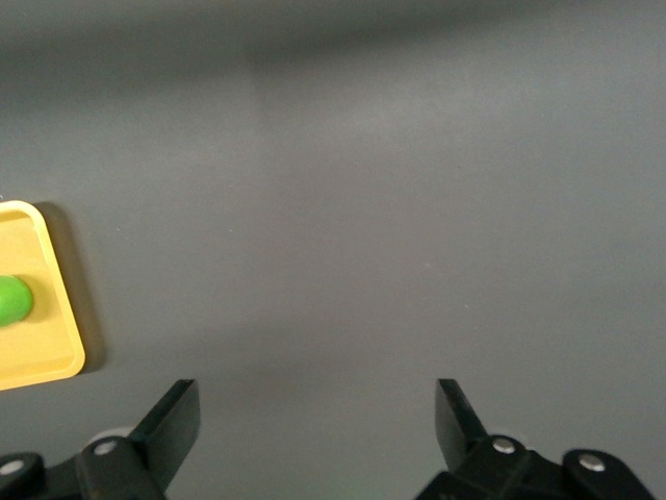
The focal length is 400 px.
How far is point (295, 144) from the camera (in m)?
0.56
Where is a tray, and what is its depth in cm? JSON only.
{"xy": [48, 360], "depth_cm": 61.2}
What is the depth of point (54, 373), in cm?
59.1
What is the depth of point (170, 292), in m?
0.60
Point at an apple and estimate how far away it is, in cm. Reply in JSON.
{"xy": [11, 300], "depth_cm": 55.8}
